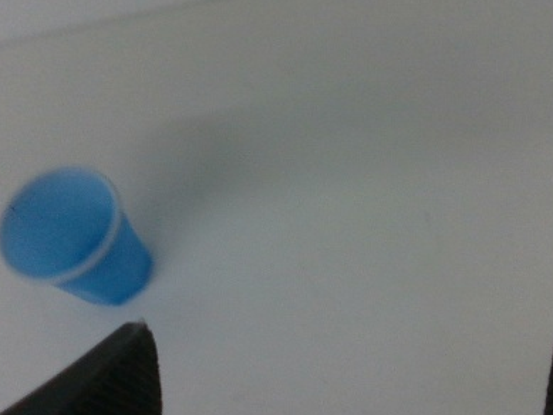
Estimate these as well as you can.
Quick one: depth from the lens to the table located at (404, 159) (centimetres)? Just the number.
43.1
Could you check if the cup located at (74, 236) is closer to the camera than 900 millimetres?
Yes.
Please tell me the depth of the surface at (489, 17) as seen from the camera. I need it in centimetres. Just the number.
47.5
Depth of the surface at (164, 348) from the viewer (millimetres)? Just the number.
401
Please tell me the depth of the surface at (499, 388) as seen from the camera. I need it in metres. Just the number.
0.348
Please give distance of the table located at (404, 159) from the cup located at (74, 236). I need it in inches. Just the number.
8.8
